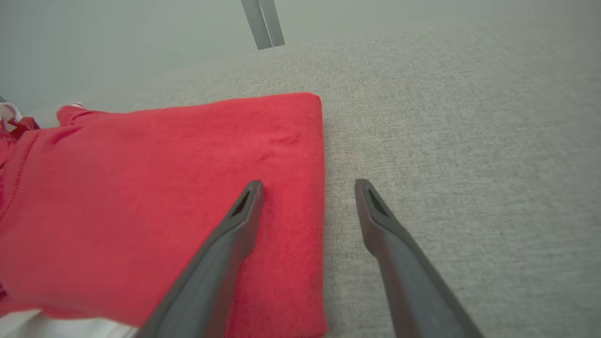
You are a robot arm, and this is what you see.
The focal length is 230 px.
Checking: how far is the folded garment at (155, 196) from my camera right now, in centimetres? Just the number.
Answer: 12.1
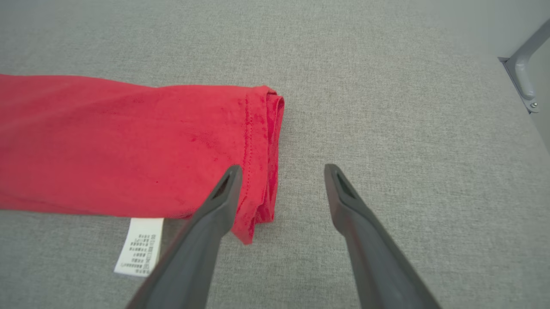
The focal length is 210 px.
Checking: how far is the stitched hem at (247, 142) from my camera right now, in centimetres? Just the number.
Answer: 14.9
